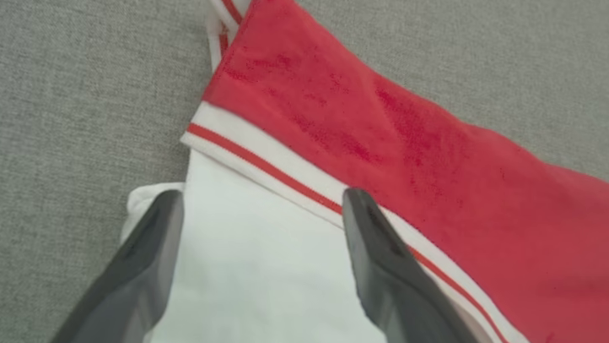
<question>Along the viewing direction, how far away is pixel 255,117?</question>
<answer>15.8 centimeters</answer>
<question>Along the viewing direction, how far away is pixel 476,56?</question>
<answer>23.9 centimeters</answer>
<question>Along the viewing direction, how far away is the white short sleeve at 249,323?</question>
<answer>14.2 centimeters</answer>
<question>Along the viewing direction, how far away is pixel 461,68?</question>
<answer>23.1 centimeters</answer>
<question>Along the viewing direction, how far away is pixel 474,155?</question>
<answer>20.1 centimeters</answer>
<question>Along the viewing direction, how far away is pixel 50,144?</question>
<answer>13.2 centimeters</answer>
